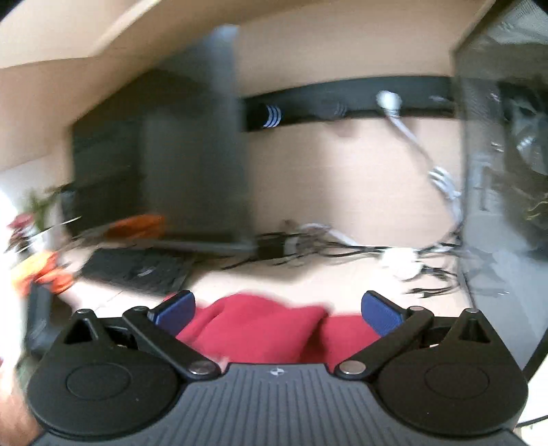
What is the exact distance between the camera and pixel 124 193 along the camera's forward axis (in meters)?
0.541

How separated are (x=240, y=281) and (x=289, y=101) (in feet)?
1.292

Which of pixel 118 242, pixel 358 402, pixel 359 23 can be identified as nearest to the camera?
pixel 358 402

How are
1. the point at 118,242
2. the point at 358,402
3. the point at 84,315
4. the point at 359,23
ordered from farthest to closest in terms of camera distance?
the point at 118,242
the point at 359,23
the point at 84,315
the point at 358,402

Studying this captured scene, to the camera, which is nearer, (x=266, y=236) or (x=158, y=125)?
(x=158, y=125)

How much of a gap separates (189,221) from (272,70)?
38.7cm

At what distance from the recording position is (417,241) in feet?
1.620

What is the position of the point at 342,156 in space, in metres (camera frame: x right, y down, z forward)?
(0.129, -0.170, 0.503)

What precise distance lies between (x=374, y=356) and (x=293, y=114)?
0.520 meters

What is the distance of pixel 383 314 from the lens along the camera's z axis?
0.349 ft

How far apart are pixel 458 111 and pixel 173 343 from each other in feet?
1.674

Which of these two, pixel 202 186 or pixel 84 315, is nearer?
pixel 84 315

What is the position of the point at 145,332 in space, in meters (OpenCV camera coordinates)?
(-0.044, 0.030, 0.072)

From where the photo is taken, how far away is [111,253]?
0.601 meters

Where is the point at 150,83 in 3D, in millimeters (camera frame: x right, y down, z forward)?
(-283, -338, 434)

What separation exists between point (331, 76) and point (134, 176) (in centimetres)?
49.0

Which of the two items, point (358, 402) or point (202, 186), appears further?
point (202, 186)

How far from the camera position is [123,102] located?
0.475 meters

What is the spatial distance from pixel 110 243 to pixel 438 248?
83.3cm

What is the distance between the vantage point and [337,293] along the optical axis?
1.444ft

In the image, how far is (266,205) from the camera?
1.996ft

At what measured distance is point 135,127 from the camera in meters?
0.475

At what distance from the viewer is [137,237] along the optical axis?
1.854ft
